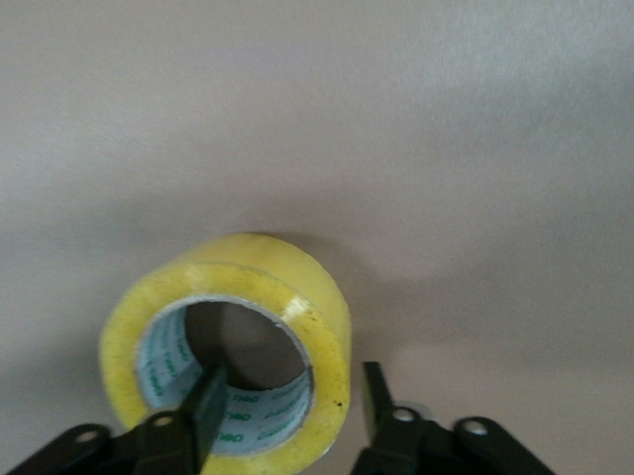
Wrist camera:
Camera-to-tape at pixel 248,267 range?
14.4 cm
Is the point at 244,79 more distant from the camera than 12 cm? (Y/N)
Y
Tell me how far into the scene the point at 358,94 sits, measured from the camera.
17.5 cm
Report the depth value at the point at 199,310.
19.8 cm
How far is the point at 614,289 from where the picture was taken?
18.4 cm
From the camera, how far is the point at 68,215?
20.1 cm
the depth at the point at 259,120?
18.1 cm
